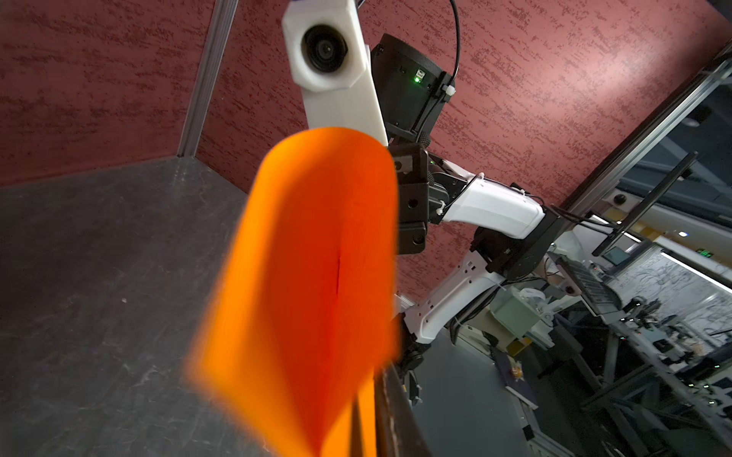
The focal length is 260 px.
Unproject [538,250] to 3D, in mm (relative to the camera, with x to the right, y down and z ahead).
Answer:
(273, 35, 401)

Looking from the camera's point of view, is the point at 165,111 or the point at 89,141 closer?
the point at 89,141

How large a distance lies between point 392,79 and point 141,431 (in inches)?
18.72

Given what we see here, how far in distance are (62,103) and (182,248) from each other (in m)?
0.316

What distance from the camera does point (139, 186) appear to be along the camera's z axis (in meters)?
0.604

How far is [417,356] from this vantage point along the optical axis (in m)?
0.494

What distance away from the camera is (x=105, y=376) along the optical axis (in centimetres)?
33.7

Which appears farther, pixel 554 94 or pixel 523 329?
pixel 523 329

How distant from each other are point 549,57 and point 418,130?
59.8 centimetres

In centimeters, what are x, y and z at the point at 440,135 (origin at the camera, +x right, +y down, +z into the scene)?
(20.9, -22.9, 69.2)

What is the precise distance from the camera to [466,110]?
66.1 cm

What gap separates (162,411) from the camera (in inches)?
13.50

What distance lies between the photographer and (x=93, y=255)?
0.437 metres

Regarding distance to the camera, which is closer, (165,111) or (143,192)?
(143,192)

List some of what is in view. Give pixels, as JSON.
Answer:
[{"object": "paper", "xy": [317, 256]}]

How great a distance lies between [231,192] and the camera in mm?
781

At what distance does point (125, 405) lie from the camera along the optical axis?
1.076 ft

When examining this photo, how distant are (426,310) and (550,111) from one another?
1.824 feet
